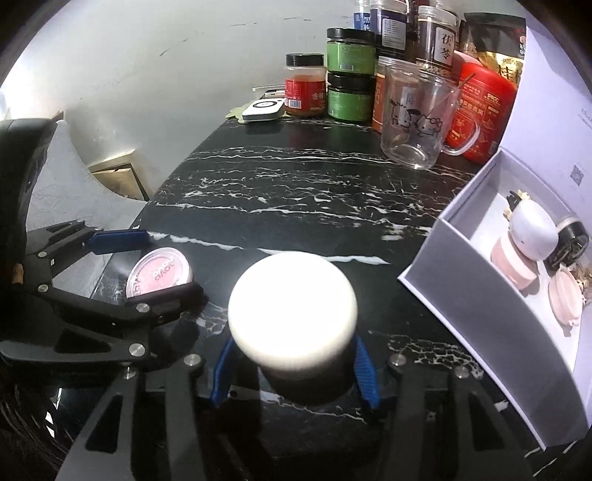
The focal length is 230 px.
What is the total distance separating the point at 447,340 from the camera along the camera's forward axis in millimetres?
103

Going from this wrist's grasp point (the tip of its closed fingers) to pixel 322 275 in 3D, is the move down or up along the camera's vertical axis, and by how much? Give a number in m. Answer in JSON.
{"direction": "up", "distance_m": 0.025}

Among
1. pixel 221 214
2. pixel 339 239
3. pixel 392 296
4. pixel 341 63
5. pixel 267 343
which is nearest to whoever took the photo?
pixel 267 343

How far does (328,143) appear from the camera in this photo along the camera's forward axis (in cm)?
25.0

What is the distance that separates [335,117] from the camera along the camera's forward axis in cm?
29.1

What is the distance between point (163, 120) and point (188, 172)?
395 millimetres

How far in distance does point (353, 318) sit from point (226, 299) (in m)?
0.078

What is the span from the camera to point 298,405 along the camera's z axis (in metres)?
0.091

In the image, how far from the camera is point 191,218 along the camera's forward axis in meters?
0.177

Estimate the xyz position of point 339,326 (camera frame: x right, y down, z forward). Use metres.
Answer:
(0.016, 0.031, 0.082)

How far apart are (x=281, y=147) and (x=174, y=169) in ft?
1.606

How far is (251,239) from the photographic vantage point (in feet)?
0.521

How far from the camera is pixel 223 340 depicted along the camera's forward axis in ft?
0.293

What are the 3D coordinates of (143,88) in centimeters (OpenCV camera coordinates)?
(-40.1, -41.0, 36.1)

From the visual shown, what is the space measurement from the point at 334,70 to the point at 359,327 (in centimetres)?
30.7

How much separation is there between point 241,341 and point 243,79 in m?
0.492

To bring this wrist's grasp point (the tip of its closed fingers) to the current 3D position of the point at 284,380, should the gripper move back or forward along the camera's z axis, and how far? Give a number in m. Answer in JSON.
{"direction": "back", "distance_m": 0.031}

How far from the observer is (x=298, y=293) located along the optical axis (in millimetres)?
90

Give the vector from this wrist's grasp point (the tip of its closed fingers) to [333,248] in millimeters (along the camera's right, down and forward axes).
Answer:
(23, -36, 21)

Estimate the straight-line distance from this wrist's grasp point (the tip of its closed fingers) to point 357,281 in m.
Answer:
0.039

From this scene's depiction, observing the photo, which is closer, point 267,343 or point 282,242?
point 267,343

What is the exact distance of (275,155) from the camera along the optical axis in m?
0.234

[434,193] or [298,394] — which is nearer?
[298,394]

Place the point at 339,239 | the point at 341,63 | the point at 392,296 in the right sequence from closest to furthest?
the point at 392,296, the point at 339,239, the point at 341,63

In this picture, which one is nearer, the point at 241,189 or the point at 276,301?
the point at 276,301

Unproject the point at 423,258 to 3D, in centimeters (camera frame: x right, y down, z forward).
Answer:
(7.1, 0.6, 11.3)

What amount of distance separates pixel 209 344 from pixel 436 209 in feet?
0.653
